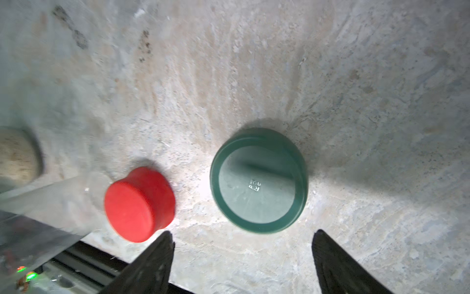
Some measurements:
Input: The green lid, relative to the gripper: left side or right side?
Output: The green lid? right.
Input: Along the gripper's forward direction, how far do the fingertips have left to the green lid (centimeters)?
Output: Close to 4.1 centimetres.
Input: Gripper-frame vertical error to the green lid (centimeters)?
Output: Approximately 1.7 centimetres up.
